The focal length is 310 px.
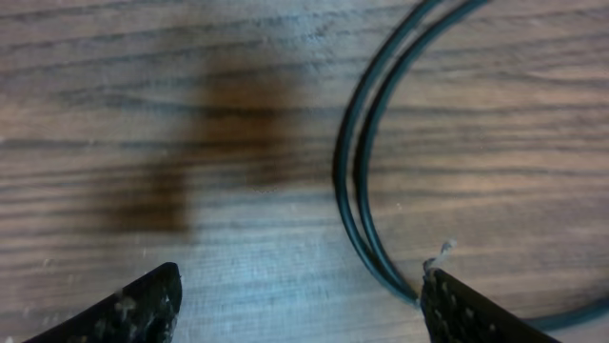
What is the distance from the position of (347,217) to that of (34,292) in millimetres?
113

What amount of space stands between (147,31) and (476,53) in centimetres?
10.7

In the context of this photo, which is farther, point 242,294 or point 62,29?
point 242,294

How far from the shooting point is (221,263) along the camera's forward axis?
0.376 feet

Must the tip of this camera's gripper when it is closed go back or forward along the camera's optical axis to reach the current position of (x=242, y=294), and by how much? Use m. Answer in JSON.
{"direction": "forward", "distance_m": 0.024}

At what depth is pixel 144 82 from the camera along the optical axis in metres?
0.093

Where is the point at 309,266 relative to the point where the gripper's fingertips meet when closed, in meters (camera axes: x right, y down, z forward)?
(0.003, 0.003, 0.025)

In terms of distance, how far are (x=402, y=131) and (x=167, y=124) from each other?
0.260ft

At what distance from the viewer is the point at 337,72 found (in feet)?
0.332

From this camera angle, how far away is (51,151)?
0.095 metres

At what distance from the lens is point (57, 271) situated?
0.106 meters

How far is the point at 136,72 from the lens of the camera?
0.092m

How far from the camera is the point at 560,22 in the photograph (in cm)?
10.8

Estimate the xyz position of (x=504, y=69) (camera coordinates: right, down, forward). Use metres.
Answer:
(0.071, -0.037, 0.110)

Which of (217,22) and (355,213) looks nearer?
(217,22)

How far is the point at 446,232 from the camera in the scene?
126 millimetres

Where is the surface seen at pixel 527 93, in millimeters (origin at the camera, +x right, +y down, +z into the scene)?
(83, -29, 114)

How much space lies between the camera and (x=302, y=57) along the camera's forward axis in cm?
9.8

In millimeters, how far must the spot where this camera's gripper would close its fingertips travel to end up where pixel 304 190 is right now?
32

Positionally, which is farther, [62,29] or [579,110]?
[579,110]

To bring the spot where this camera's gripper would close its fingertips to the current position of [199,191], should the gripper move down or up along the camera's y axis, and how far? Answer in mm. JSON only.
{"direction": "up", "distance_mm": 27}

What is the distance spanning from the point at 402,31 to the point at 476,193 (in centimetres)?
6.9

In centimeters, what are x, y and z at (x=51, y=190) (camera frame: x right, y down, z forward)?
(-8.1, 0.5, 9.8)

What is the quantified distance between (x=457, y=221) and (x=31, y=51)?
15.4 centimetres

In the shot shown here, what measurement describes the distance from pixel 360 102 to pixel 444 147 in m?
0.038
